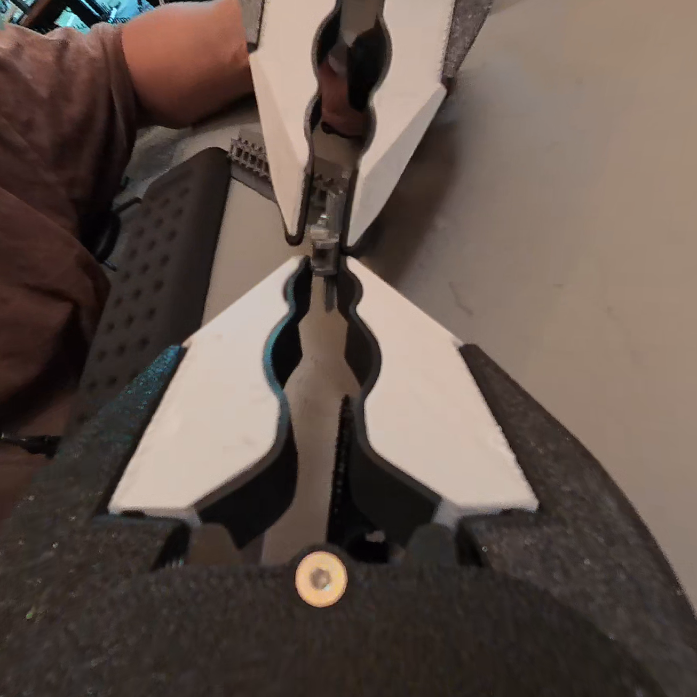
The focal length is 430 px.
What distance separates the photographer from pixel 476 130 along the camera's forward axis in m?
0.213

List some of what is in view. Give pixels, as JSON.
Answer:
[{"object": "chain", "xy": [332, 205]}]

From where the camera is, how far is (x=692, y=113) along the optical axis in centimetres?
16.2

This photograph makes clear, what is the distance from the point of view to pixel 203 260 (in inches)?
11.41

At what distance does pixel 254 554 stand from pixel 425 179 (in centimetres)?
19.8

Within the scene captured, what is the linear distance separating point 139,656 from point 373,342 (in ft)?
0.214

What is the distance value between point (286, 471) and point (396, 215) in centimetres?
17.6

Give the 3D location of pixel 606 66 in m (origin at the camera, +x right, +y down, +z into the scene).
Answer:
(0.115, -0.128, 0.188)

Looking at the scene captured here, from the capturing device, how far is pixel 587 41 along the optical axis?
0.197 metres

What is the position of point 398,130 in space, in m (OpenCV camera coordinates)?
(0.016, -0.074, 0.137)

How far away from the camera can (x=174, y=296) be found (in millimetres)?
272

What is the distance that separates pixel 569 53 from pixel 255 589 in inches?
10.03

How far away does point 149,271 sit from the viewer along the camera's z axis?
0.297 meters

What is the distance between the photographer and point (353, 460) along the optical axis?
0.081 metres

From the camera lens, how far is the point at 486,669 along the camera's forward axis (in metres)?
0.049
